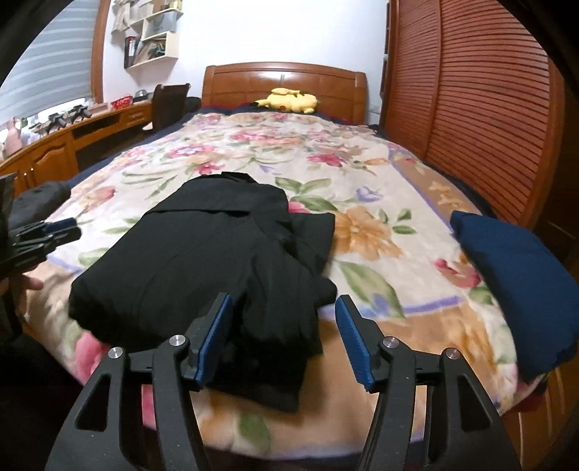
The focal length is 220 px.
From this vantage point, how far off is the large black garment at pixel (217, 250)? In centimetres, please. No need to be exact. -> 19
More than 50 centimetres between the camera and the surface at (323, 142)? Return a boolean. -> True
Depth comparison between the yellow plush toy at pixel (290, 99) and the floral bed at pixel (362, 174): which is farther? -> yellow plush toy
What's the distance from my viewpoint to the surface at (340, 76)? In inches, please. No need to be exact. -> 59
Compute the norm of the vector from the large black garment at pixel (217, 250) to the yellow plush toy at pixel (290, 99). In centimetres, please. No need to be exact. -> 170
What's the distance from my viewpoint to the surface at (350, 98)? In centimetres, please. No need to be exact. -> 159
